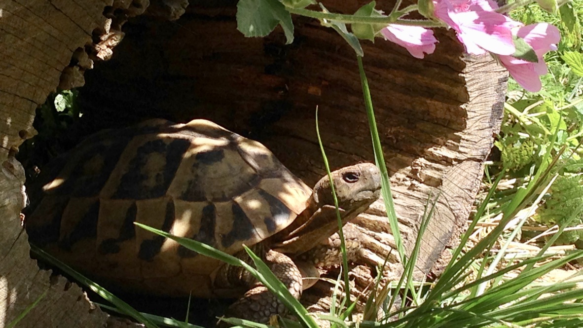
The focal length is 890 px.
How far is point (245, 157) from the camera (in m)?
0.507
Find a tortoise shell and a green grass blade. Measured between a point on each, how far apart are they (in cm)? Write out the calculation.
Tortoise shell: pixel (161, 199), depth ~ 47.9 cm
Green grass blade: pixel (381, 164), depth ~ 43.9 cm
Offset in the image plane ~ 11.6 cm
Depth offset = 47.9 - 43.9 = 4.0 cm
Distance = sqrt(offset in the image plane**2 + depth offset**2) = sqrt(11.6**2 + 4.0**2) = 12.3 cm
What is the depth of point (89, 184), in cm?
49.4
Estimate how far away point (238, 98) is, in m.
0.614
